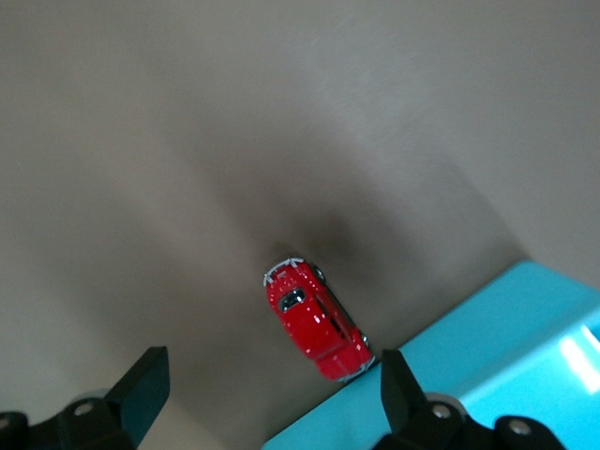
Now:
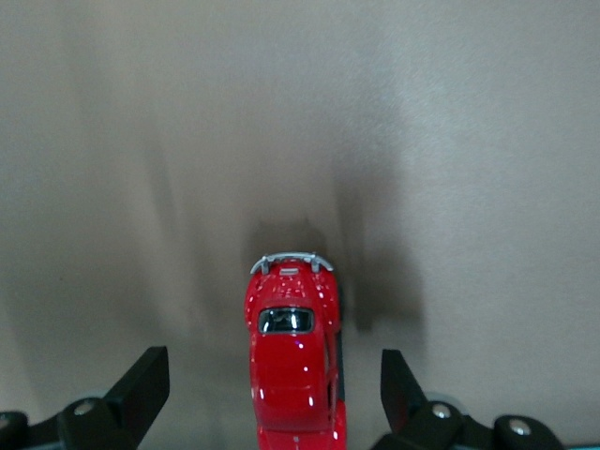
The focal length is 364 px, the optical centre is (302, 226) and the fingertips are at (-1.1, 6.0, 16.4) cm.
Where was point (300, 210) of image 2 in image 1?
[271, 239]
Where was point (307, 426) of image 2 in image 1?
[332, 347]
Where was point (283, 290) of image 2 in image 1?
[283, 285]
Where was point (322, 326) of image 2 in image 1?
[312, 292]
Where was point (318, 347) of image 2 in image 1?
[314, 303]
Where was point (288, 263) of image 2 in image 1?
[278, 271]
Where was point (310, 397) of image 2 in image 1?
[326, 330]
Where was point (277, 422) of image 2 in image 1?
[317, 352]
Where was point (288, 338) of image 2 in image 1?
[298, 307]
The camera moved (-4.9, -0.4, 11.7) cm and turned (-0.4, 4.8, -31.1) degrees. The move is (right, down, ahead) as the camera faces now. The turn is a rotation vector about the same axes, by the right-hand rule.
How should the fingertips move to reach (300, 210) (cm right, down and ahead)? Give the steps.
In image 1: (271, 239)
Lens distortion: small
Without the rotation = (271, 239) rotated by (0.4, -4.8, 31.1) degrees = (240, 210)
Parallax in x = 240 - 300 = -60 px
Pixels from centre = 240 - 302 = -62 px
Depth = (focal length · move right - pixels from centre · move ahead) / parallax = (364 · (-4.9) - (-62) · 11.7) / (-60) = (-1783.6 - (-725.4)) / (-60) = -1058.2 / (-60) = 17.6 cm
Right of the camera = (x - centre x) · depth / focal length = (300 - 302) · 17.6 / 364 = -0.1 cm
Down from the camera = (y - centre y) · depth / focal length = (210 - 226) · 17.6 / 364 = -0.8 cm
Offset = (right, down, depth) - fingertips = (-0.1, -0.8, 17.6) - (-1.1, 6.0, 16.4) = (1.0, -6.8, 1.2) cm
Between the fingers? no
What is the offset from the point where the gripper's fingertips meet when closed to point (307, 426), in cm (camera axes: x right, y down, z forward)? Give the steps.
In image 1: (332, 347)
Lens distortion: small
Without the rotation = (332, 347) rotated by (0.4, -4.8, 31.1) degrees = (237, 335)
Parallax in y = 335 - 426 = -91 px
Pixels from centre = 335 - 226 = 109 px
Depth = (focal length · move down - pixels from centre · move ahead) / parallax = (364 · (-0.4) - 109 · 11.7) / (-91) = (-145.6 - 1275.3) / (-91) = -1420.9 / (-91) = 15.6 cm
Right of the camera = (x - centre x) · depth / focal length = (307 - 302) · 15.6 / 364 = 0.2 cm
Down from the camera = (y - centre y) · depth / focal length = (426 - 226) · 15.6 / 364 = 8.6 cm
Offset = (right, down, depth) - fingertips = (0.2, 8.6, 15.6) - (-1.1, 6.0, 16.4) = (1.3, 2.6, -0.8) cm
Between the fingers? no
